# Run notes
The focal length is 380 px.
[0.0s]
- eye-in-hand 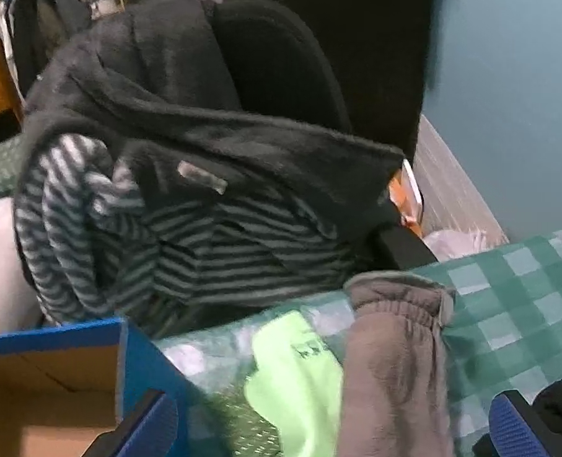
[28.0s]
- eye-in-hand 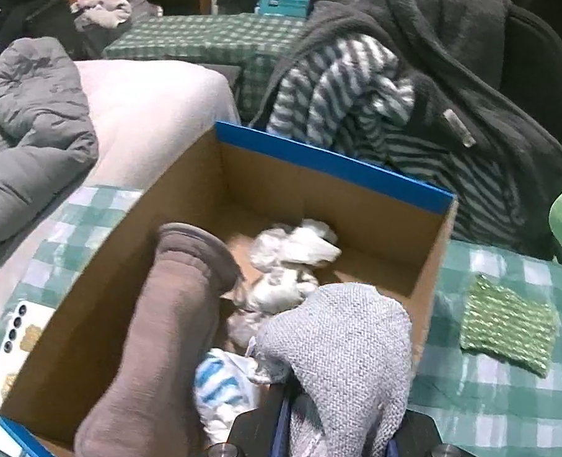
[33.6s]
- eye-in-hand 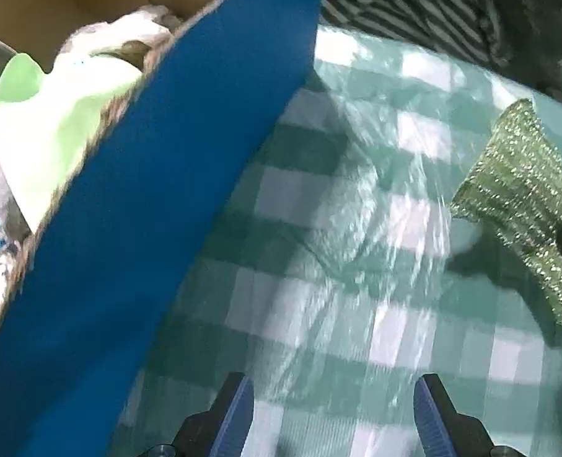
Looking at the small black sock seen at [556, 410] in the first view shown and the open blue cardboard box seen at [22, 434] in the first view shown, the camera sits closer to the small black sock.
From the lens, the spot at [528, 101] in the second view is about 0.459 metres away.
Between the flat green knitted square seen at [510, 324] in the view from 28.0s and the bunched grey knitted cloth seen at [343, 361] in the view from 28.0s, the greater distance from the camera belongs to the flat green knitted square.
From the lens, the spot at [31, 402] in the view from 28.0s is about 0.206 metres away.
